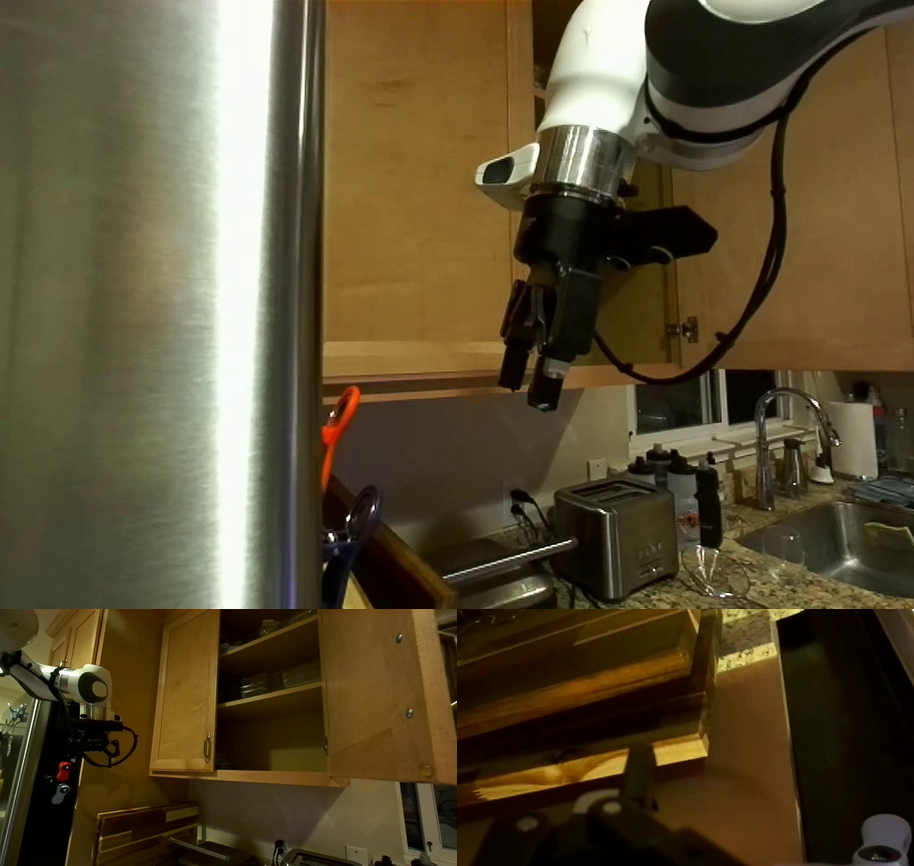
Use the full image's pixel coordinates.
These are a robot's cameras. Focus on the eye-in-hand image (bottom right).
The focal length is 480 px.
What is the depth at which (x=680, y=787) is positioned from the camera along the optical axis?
0.470 metres

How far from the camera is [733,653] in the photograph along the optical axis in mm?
576

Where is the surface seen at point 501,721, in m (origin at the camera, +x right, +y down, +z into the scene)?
(-0.149, -0.013, 0.389)

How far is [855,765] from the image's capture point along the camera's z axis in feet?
1.467

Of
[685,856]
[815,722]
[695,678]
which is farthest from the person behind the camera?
[815,722]

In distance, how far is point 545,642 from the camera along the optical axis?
0.454 meters

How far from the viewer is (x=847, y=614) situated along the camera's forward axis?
2.348 feet

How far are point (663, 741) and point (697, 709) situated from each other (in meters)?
0.044

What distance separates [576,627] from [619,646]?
0.096 meters

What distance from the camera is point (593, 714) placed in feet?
1.442

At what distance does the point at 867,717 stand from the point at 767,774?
0.459 feet

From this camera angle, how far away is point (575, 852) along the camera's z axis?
0.370 ft

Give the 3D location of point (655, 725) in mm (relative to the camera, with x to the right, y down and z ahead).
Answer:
(-25, -11, 406)

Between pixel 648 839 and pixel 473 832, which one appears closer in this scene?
pixel 648 839

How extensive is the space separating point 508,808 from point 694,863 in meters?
0.485

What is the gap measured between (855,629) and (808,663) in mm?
108

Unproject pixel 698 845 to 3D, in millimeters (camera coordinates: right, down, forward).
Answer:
(3, 21, 95)

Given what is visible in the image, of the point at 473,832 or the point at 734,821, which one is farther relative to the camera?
the point at 473,832

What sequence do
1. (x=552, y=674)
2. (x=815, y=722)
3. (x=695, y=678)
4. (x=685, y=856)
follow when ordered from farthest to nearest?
(x=815, y=722) > (x=695, y=678) > (x=552, y=674) > (x=685, y=856)

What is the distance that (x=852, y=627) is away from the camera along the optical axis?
67.4 cm

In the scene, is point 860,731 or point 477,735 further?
point 860,731

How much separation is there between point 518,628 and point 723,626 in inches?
10.43

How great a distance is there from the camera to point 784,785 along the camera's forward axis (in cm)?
42.9
